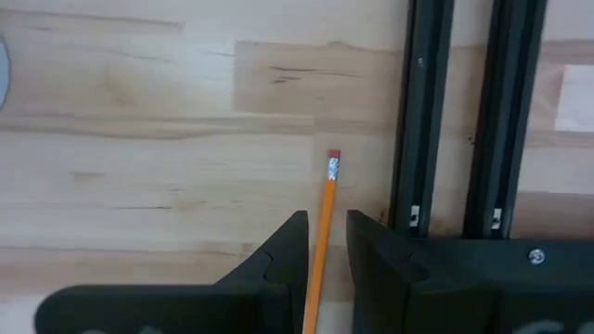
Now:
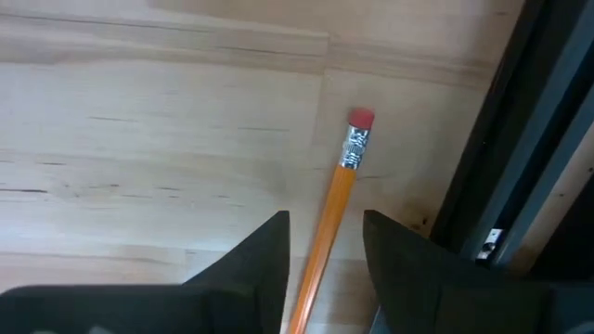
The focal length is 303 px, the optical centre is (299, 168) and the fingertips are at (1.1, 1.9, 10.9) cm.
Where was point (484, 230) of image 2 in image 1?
[409, 207]
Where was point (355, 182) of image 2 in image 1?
[337, 189]
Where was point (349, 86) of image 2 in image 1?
[327, 139]
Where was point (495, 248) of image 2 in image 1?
[418, 218]
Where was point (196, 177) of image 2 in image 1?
[252, 193]
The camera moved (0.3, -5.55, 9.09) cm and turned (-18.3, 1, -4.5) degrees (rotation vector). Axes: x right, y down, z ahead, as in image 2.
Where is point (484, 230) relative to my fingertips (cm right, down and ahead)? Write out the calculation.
Match in image 1: (409, 207)
Lens distortion: small
Without the rotation = (409, 207) rotated by (18.3, -1, 4.5) degrees = (404, 118)
Parallax in y = 118 - 230 = -112 px
Pixels from centre = 118 - 168 = -50 px
Depth = (focal length × move down - pixels from centre × move ahead) / parallax = (303 × (-5.55) - (-50) × 9.09) / (-112) = (-1681.65 - (-454.5)) / (-112) = -1227.15 / (-112) = 11.0 cm
Right of the camera = (x - centre x) × depth / focal length = (484 - 299) × 11.0 / 303 = 6.7 cm
Down from the camera = (y - centre y) × depth / focal length = (230 - 168) × 11.0 / 303 = 2.3 cm
Offset = (right, down, depth) - fingertips = (6.7, 2.3, 11.0) - (1.1, 1.9, 10.9) = (5.6, 0.4, 0.1) cm
If I closed now, would that point be between the fingertips? no
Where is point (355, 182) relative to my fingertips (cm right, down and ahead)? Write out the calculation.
Match in image 1: (337, 189)
Lens distortion: small
Without the rotation = (337, 189) rotated by (18.3, -1, 4.5) degrees = (335, 94)
Parallax in y = 94 - 182 = -88 px
Pixels from centre = 94 - 168 = -74 px
Depth = (focal length × move down - pixels from centre × move ahead) / parallax = (303 × (-5.55) - (-74) × 9.09) / (-88) = (-1681.65 - (-672.66)) / (-88) = -1008.99 / (-88) = 11.5 cm
Right of the camera = (x - centre x) × depth / focal length = (355 - 299) × 11.5 / 303 = 2.1 cm
Down from the camera = (y - centre y) × depth / focal length = (182 - 168) × 11.5 / 303 = 0.5 cm
Offset = (right, down, depth) - fingertips = (2.1, 0.5, 11.5) - (1.1, 1.9, 10.9) = (1.0, -1.4, 0.6) cm
If I closed now, would that point be between the fingertips? maybe
